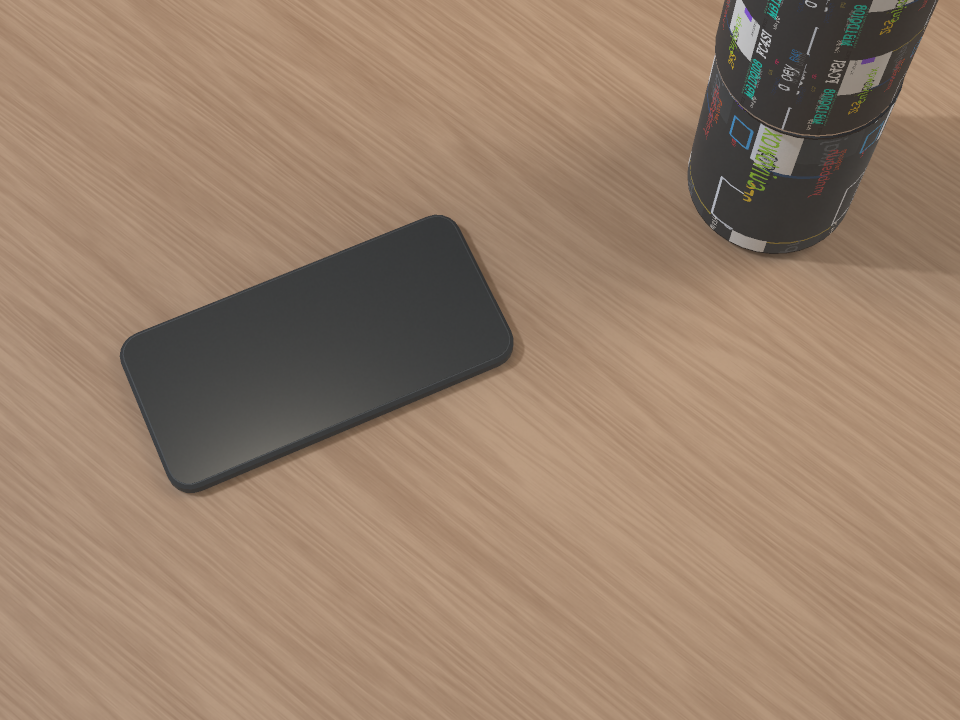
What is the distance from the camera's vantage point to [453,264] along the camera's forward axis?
75.9cm

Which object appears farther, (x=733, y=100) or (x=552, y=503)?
(x=552, y=503)

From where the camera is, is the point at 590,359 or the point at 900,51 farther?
the point at 590,359

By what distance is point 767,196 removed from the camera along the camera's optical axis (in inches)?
28.38

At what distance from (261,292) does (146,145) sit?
9.6 centimetres

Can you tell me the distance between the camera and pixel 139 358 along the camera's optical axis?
74.1cm

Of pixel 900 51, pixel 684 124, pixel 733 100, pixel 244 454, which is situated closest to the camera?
pixel 900 51

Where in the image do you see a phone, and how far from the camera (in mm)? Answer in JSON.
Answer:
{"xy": [314, 352], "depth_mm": 743}

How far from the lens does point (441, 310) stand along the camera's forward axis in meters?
0.751

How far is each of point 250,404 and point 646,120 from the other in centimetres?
22.4

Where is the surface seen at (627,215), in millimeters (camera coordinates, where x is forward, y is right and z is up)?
(778, 66, 64)

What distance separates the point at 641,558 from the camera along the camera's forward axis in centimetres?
71.8

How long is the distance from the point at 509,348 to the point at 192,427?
13.8 cm

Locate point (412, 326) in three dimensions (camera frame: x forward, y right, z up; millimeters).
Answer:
(748, -29, 14)

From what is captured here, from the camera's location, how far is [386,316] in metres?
0.749

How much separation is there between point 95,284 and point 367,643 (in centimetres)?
20.1

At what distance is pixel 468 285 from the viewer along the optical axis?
755mm

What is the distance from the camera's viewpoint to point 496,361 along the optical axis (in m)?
0.743
